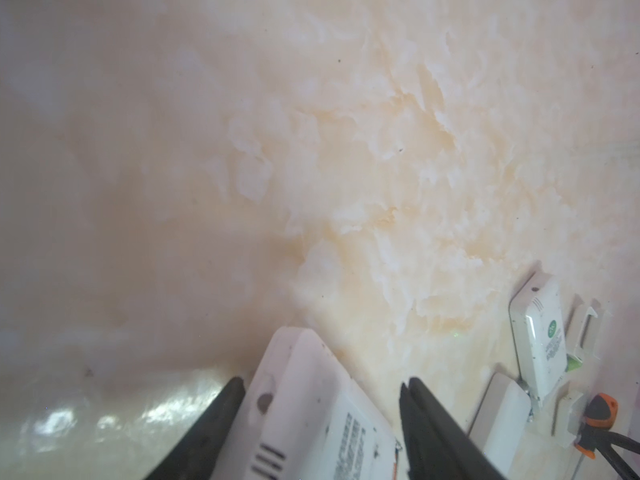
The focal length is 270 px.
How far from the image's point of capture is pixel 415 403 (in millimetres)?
79

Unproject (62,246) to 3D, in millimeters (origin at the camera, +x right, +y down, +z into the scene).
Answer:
(-78, 2, 82)

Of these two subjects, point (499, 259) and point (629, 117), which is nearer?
point (499, 259)

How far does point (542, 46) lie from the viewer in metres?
0.201

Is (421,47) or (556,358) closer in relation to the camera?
(421,47)

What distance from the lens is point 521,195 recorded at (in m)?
0.213

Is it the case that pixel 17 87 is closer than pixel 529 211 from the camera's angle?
Yes

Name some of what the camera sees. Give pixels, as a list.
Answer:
- white remote [302,415]

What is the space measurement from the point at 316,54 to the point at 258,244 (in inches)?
3.12

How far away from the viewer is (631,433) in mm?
554

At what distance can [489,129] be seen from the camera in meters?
0.181

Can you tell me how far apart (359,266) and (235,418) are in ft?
0.274

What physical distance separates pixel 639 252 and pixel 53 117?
65.4 cm

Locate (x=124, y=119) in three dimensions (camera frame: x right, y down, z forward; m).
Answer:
(-0.062, -0.036, 0.086)

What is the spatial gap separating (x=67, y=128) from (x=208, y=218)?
0.045 m

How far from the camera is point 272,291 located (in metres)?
0.116

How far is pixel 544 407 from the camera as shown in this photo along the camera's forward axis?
29.0 cm

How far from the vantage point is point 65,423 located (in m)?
0.088
